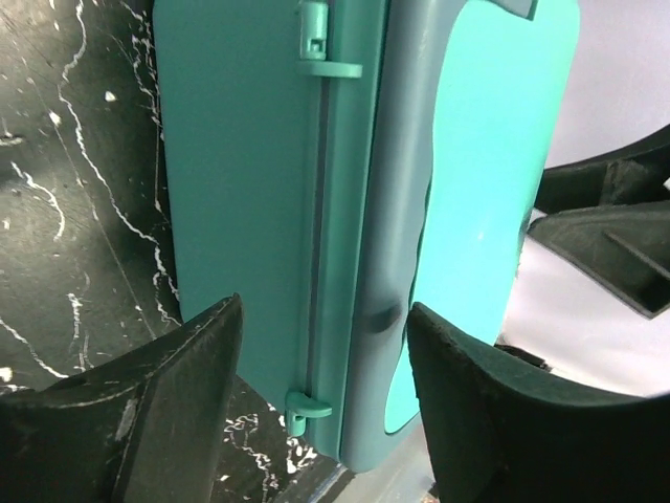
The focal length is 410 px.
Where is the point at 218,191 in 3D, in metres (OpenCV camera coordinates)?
(-0.048, -0.028, 0.181)

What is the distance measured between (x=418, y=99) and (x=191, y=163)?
117 mm

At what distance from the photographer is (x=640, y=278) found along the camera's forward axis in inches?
8.73

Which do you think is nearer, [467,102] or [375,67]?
[375,67]

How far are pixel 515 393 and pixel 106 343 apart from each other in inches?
9.22

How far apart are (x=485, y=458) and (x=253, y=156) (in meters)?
0.125

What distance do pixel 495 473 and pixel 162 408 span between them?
0.063m

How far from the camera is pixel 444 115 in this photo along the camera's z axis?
5.11 inches

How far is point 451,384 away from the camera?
94 millimetres

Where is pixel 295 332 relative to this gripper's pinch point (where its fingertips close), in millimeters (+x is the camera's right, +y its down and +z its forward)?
(-11, 13, 17)

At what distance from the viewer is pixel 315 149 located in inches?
5.25

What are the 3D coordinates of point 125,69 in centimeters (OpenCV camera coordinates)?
(-9.8, -8.9, 19.7)

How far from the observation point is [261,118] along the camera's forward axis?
148 mm

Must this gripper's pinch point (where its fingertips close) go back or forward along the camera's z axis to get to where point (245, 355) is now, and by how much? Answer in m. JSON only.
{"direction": "forward", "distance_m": 0.050}

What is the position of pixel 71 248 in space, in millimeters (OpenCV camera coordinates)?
(-129, -3, 205)

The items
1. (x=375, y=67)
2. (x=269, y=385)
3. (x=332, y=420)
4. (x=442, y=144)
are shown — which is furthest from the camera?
(x=269, y=385)

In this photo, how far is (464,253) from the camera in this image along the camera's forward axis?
0.589 feet

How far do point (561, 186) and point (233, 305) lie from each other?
0.219 metres

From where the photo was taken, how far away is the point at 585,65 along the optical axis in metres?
0.562

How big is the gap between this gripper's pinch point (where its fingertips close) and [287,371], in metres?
0.045

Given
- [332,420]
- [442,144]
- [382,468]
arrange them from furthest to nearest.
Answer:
[382,468]
[332,420]
[442,144]

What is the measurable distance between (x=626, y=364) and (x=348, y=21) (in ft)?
2.873

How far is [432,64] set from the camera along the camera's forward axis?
0.115 meters

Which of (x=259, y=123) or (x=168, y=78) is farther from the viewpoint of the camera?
(x=168, y=78)

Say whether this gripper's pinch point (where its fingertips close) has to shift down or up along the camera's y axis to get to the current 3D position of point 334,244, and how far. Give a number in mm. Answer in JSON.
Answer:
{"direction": "up", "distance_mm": 22}

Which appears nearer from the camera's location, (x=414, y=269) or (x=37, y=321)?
(x=414, y=269)

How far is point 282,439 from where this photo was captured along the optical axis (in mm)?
404
